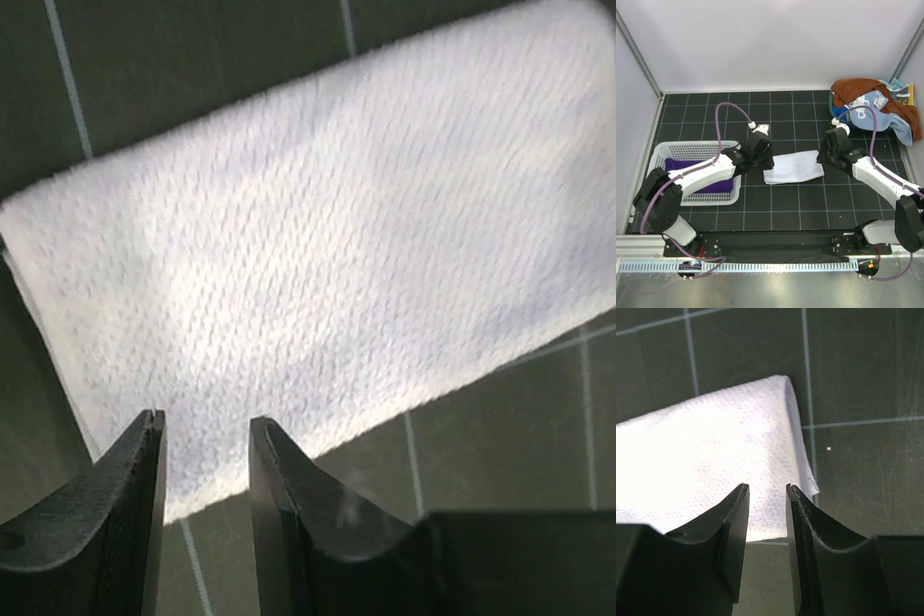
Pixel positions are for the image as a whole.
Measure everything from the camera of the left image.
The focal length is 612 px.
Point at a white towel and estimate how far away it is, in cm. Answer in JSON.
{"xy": [343, 259], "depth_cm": 23.1}
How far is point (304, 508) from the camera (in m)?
0.087
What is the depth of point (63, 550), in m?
0.070
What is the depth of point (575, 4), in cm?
23.5
